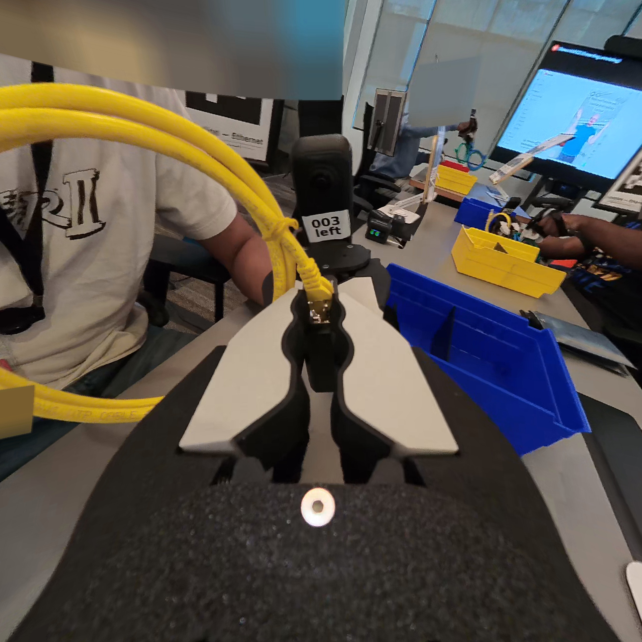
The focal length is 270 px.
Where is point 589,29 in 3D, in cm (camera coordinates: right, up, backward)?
(318.3, 345.7, -319.5)

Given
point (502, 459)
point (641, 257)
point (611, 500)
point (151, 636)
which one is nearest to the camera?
point (151, 636)

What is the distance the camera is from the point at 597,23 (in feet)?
10.35

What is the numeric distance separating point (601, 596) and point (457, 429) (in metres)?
0.38

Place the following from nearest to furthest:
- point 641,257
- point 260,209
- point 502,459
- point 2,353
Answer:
1. point 502,459
2. point 260,209
3. point 2,353
4. point 641,257

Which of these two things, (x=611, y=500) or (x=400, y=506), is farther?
(x=611, y=500)

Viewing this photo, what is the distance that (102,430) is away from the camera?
10.69 inches

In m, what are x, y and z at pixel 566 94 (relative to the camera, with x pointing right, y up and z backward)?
(2.362, 2.173, -2.587)

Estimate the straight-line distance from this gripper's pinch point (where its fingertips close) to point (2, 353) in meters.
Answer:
0.40

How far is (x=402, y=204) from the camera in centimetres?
118.9

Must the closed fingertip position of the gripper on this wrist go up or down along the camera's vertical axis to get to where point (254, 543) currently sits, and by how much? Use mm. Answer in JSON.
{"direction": "down", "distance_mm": 47}

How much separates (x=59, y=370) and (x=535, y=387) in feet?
2.14

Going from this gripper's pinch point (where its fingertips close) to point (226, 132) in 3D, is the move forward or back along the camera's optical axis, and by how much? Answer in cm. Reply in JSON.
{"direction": "forward", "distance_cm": 42.5}

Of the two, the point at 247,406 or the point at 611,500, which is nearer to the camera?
the point at 247,406

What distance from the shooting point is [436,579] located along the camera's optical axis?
1.62 inches

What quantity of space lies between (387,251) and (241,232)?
529 millimetres

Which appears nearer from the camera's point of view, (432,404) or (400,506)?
(400,506)

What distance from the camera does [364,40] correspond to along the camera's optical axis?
3.96m

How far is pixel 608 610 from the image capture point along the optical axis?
0.822ft

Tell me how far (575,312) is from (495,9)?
16.057ft

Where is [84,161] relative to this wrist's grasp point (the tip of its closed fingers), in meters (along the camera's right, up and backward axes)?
(-0.271, 0.173, -0.166)

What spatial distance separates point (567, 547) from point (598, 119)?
3950mm

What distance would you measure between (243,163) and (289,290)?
0.171ft

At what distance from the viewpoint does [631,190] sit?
4.238ft

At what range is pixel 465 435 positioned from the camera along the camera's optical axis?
66 millimetres

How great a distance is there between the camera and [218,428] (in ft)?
0.22

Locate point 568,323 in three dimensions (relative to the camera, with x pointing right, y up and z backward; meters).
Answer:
(0.574, -0.007, -0.624)
